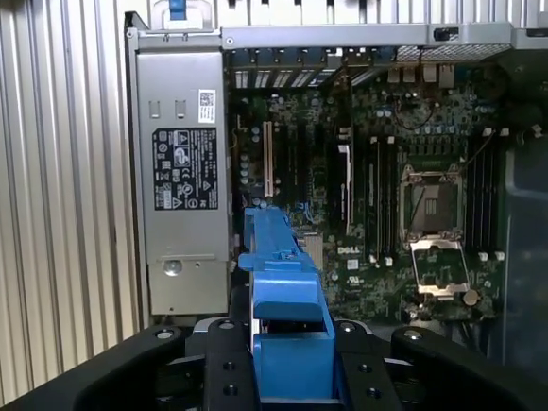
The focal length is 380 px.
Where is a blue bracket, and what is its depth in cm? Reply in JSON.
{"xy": [295, 368], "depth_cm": 10.7}
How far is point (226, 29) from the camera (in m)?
0.284
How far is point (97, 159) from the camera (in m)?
0.468
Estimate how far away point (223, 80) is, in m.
0.297
